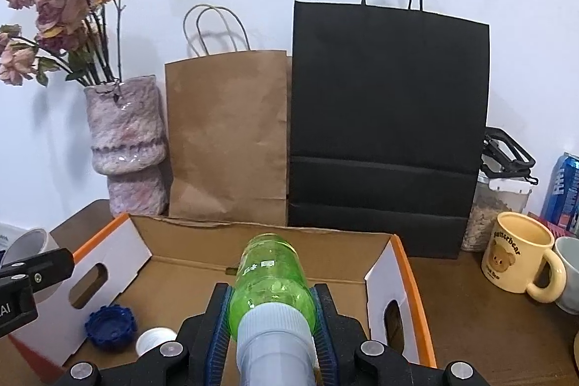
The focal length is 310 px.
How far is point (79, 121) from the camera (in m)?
0.547
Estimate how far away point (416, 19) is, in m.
0.277
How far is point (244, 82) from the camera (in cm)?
39.9
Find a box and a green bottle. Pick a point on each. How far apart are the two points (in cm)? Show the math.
Box: at (164, 267), depth ≈ 36.9 cm
Green bottle: at (269, 272), depth ≈ 11.2 cm
Offset in the image plane ≈ 14.5 cm
Depth offset = 36.9 - 11.2 = 25.7 cm
Total distance = √(offset in the image plane² + depth offset²) = √(14.5² + 25.7²) = 29.5 cm
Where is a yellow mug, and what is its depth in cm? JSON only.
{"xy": [519, 247], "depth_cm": 27.7}
